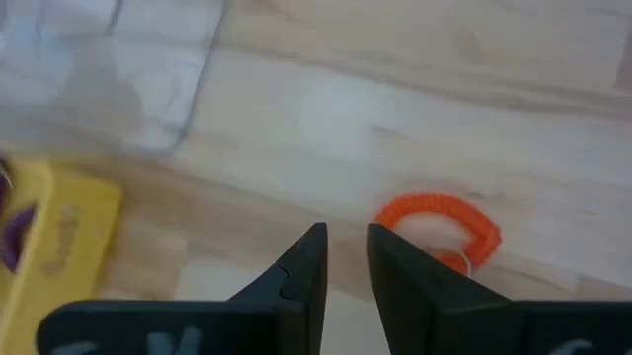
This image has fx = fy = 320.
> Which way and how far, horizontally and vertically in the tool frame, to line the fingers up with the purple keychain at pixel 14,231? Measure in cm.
left 19.2, then down 4.0
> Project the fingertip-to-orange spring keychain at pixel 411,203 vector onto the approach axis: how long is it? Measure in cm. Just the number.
5.1
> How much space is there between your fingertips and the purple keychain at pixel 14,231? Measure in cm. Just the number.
20.9
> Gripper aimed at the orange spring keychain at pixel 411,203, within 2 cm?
No
